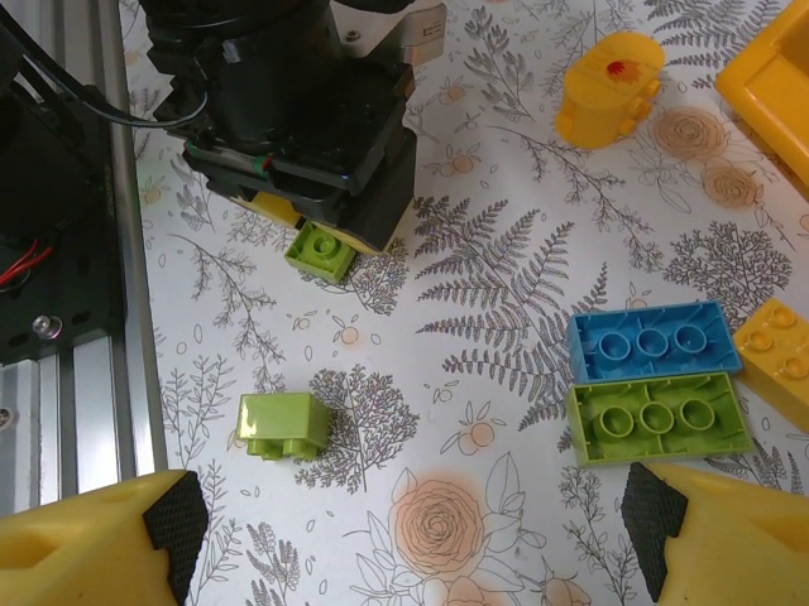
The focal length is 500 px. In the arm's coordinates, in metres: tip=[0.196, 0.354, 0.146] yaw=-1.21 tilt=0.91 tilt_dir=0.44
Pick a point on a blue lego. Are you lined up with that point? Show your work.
Blue lego: at (651, 342)
Spot straight below the gripper: (443, 523)
Offset right in the picture ≈ 0.094 m
Offset up in the picture ≈ 0.069 m
Picture right, in the arm's axes = (cos(yaw), sin(yaw)) = (cos(-1.21), sin(-1.21)) = (0.353, -0.936)
Picture up, in the arm's axes = (-sin(yaw), cos(yaw)) = (0.936, 0.353)
Move = offset right × picture right + offset up × picture up = 0.094 × (0.353, -0.936) + 0.069 × (0.936, 0.353) = (0.098, -0.064) m
New position = tip + move = (0.196, 0.354) + (0.098, -0.064) = (0.294, 0.290) m
Distance to move = √(0.098² + (-0.064)²) = 0.117 m
Lined up (within 0.02 m)? 0.117 ≥ 0.02, so no
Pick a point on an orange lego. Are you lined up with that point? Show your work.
Orange lego: at (778, 356)
Spot straight below the gripper: (443, 523)
Offset right in the picture ≈ 0.144 m
Offset up in the picture ≈ 0.060 m
Picture right, in the arm's axes = (cos(yaw), sin(yaw)) = (cos(-1.21), sin(-1.21)) = (0.353, -0.936)
Picture up, in the arm's axes = (-sin(yaw), cos(yaw)) = (0.936, 0.353)
Move = offset right × picture right + offset up × picture up = 0.144 × (0.353, -0.936) + 0.060 × (0.936, 0.353) = (0.107, -0.114) m
New position = tip + move = (0.196, 0.354) + (0.107, -0.114) = (0.303, 0.240) m
Distance to move = √(0.107² + (-0.114)²) = 0.156 m
Lined up (within 0.02 m)? 0.156 ≥ 0.02, so no
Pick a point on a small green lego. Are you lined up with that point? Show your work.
Small green lego: at (283, 423)
Spot straight below the gripper: (443, 523)
Offset right in the picture ≈ -0.064 m
Offset up in the picture ≈ 0.038 m
Picture right, in the arm's axes = (cos(yaw), sin(yaw)) = (cos(-1.21), sin(-1.21)) = (0.353, -0.936)
Picture up, in the arm's axes = (-sin(yaw), cos(yaw)) = (0.936, 0.353)
Move = offset right × picture right + offset up × picture up = -0.064 × (0.353, -0.936) + 0.038 × (0.936, 0.353) = (0.013, 0.073) m
New position = tip + move = (0.196, 0.354) + (0.013, 0.073) = (0.209, 0.427) m
Distance to move = √(0.013² + 0.073²) = 0.074 m
Lined up (within 0.02 m)? 0.074 ≥ 0.02, so no
